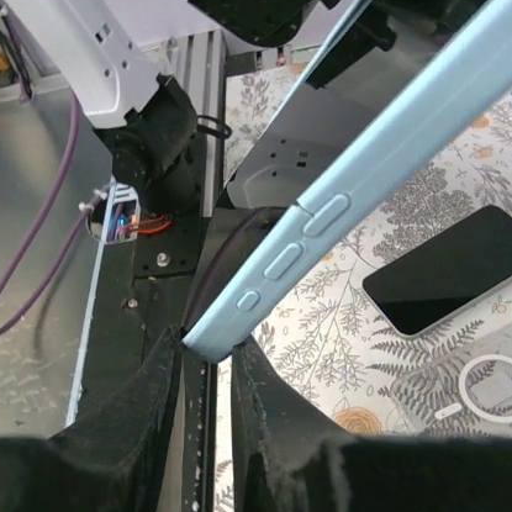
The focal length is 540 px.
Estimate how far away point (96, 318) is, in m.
0.537
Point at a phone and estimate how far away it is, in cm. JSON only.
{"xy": [481, 253], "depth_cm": 46.0}
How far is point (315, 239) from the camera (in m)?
0.102
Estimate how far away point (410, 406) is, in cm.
41.7
